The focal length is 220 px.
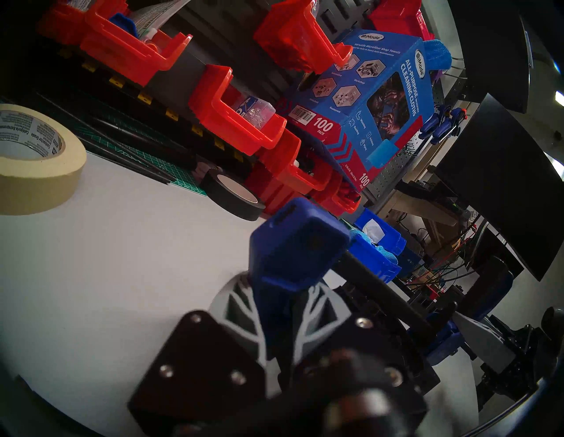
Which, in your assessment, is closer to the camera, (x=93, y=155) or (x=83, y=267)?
(x=83, y=267)

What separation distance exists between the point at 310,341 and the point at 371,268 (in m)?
0.478

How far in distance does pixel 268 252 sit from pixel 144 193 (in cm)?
17.5

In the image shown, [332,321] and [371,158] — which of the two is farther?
[371,158]

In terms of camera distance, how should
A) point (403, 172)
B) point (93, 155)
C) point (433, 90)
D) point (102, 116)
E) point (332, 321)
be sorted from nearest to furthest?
1. point (332, 321)
2. point (93, 155)
3. point (102, 116)
4. point (433, 90)
5. point (403, 172)

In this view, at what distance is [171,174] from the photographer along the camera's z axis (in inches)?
10.43

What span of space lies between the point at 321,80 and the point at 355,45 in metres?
0.093

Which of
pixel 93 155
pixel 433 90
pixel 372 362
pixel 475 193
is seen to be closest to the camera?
pixel 372 362

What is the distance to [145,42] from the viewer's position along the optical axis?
0.576ft

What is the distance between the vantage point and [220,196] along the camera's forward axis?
301 millimetres

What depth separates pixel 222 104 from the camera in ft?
0.755

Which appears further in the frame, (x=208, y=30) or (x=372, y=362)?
(x=208, y=30)

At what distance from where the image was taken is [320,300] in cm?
8.8

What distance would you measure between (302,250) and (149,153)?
0.976ft

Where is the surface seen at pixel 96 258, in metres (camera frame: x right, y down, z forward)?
(-0.102, 0.022, 0.104)

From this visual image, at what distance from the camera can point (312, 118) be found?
335 mm

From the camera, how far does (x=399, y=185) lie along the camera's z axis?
881 mm

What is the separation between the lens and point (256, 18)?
0.327m

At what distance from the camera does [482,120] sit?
0.562 metres

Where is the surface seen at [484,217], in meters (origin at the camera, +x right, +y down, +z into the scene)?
(0.663, -0.008, 0.600)

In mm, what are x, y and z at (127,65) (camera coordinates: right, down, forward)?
(-151, -150, 170)

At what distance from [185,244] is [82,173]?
0.348 ft

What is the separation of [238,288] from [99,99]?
1.521 ft
